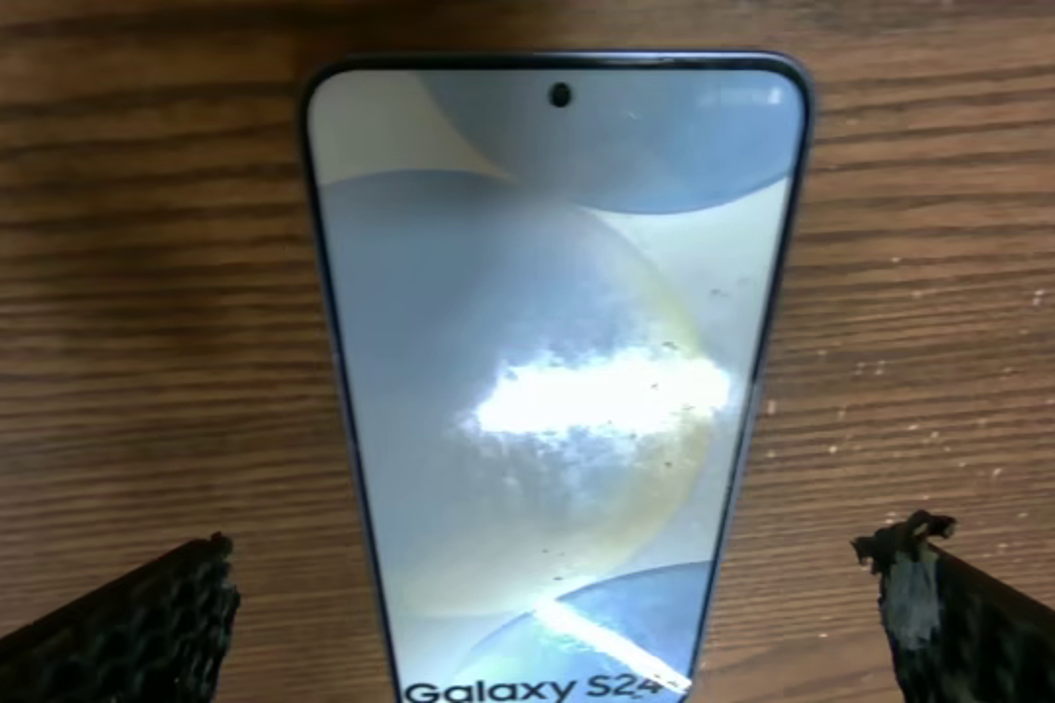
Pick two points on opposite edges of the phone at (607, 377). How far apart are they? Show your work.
True size ≈ 7.7 cm
Opposite edges: (340, 377), (759, 377)
Size in the image = 759 - 340 = 419 px
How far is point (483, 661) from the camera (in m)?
0.15
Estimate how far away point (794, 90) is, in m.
0.09
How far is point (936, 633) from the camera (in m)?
0.08
